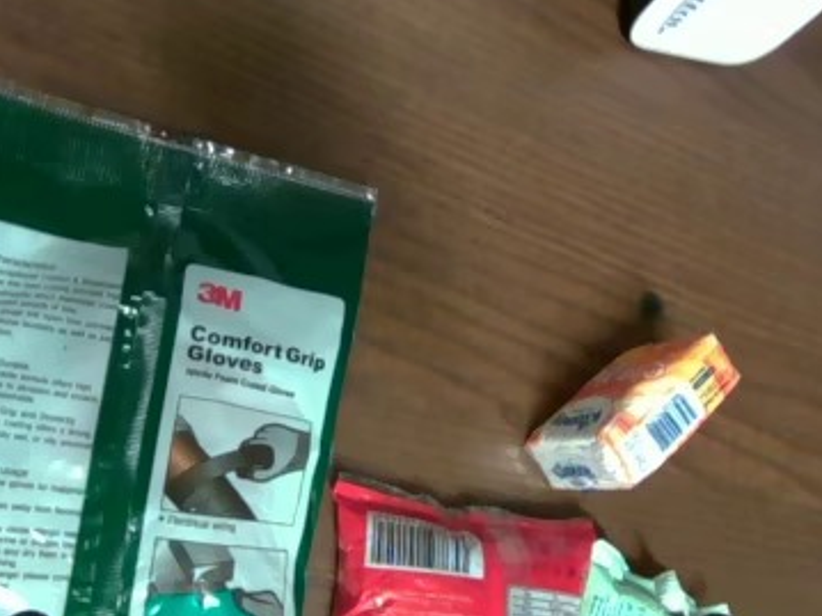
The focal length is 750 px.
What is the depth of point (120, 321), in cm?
25.0
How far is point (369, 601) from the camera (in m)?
0.26
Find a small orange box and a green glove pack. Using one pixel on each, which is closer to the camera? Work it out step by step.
Small orange box: pixel (646, 401), depth ≈ 28.0 cm
Green glove pack: pixel (147, 291), depth ≈ 25.4 cm
Depths: 25.4 < 28.0
Answer: green glove pack
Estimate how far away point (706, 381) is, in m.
0.29
